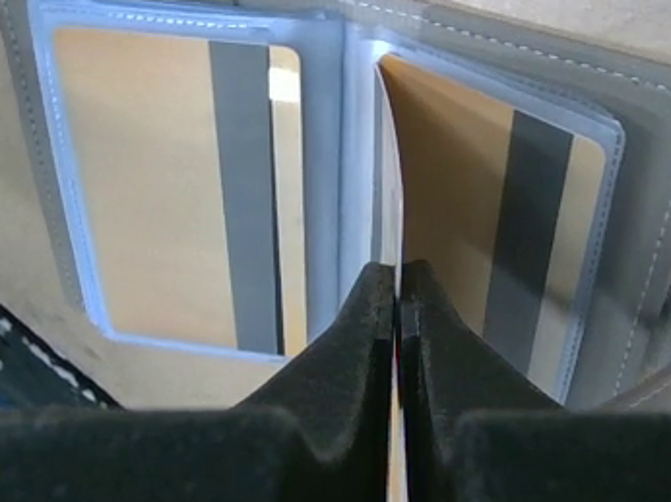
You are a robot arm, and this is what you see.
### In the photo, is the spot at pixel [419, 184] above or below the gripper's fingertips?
above

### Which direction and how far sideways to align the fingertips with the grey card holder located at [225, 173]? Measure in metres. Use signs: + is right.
-0.040

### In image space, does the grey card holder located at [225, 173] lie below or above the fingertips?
above

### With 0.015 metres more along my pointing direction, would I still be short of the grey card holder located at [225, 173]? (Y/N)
Y

